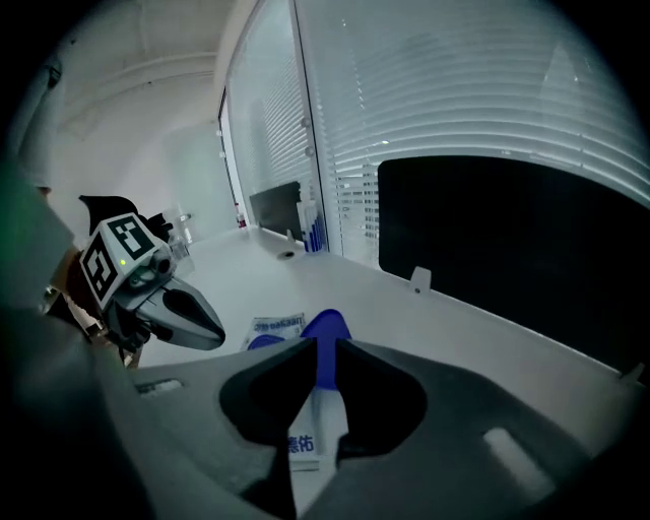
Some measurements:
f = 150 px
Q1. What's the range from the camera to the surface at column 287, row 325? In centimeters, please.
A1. about 24.4cm

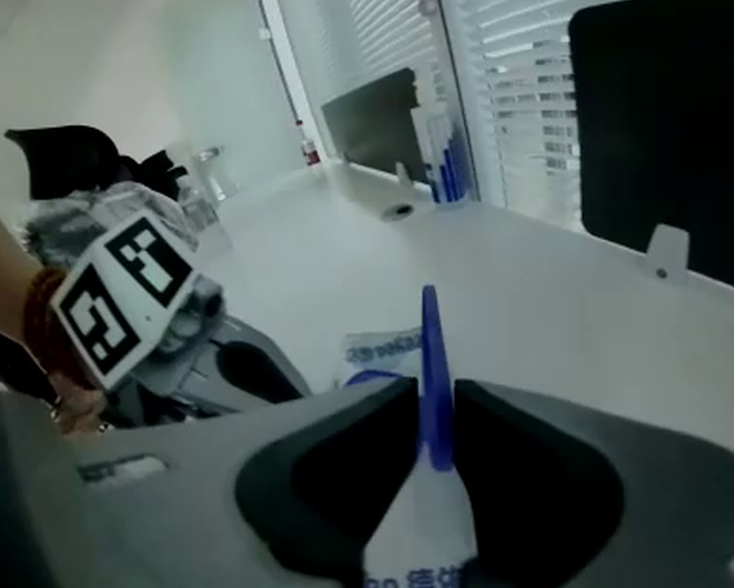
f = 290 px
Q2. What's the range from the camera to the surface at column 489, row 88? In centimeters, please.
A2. about 31.2cm

